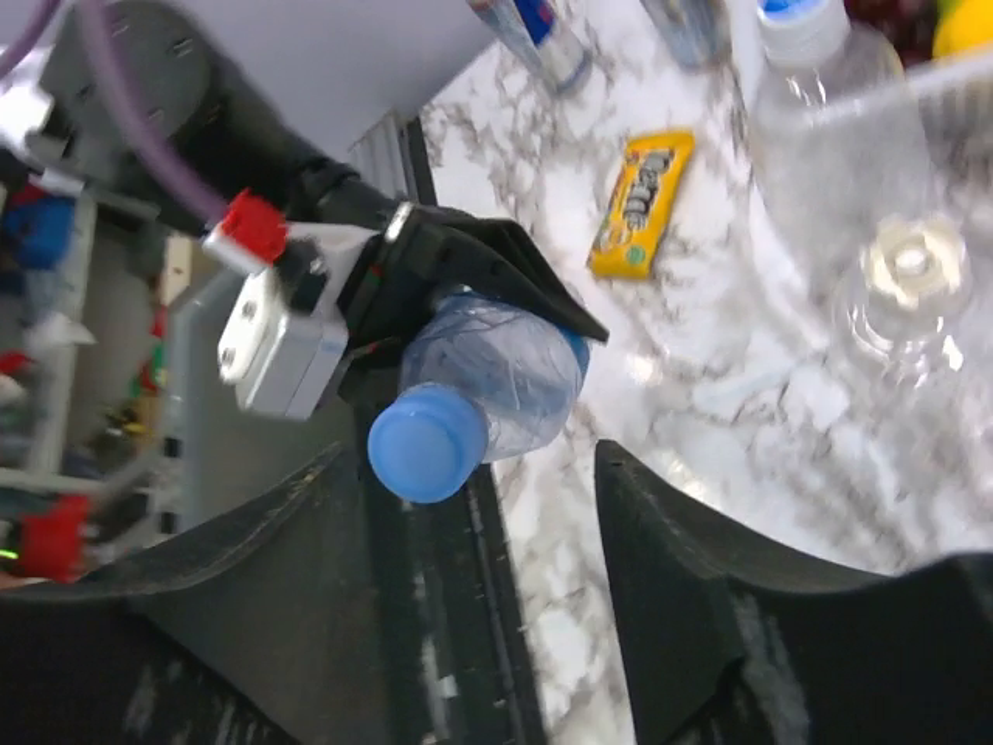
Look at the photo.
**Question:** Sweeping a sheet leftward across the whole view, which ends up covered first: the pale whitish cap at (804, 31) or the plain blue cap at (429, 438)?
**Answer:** the pale whitish cap

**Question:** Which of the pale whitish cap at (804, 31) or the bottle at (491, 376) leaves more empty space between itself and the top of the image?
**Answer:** the bottle

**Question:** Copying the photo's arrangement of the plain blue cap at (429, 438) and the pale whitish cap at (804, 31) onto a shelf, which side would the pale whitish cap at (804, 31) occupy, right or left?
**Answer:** right

